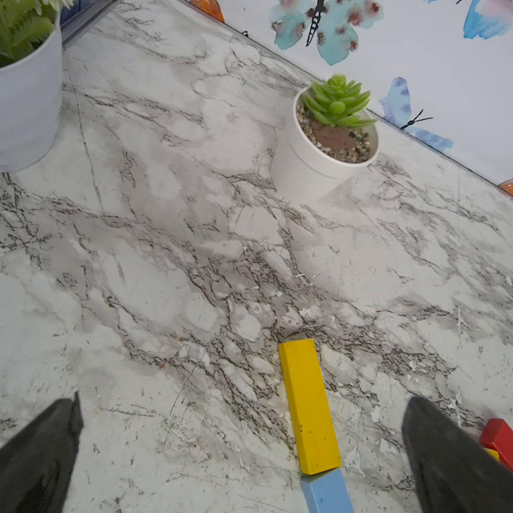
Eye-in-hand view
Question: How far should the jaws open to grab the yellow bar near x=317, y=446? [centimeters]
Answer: Close to 3.2cm.

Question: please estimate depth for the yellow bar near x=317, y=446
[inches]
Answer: It's roughly 10.1in from the lens.

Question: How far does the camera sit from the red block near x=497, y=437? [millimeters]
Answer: About 304mm from the camera.

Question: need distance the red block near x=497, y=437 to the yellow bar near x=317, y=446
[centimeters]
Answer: About 18.5cm, straight-line.

